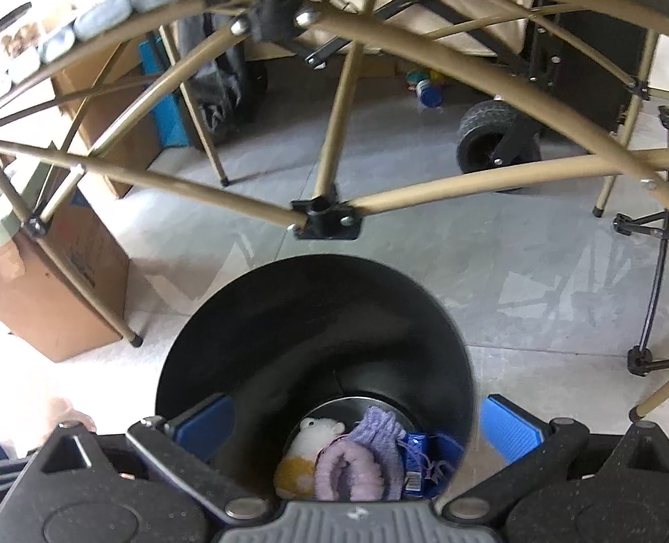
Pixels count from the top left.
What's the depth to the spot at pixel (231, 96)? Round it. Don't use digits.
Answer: seventy-two centimetres
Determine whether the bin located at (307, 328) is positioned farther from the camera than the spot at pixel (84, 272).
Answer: no
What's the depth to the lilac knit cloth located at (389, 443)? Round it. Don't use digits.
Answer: thirty-eight centimetres
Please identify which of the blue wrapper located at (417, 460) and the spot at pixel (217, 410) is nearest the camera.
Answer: the spot at pixel (217, 410)
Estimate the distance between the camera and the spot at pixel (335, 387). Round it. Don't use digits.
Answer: forty-six centimetres
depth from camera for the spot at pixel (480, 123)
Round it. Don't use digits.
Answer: sixty-two centimetres
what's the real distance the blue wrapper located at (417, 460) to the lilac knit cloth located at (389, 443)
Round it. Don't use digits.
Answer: four centimetres
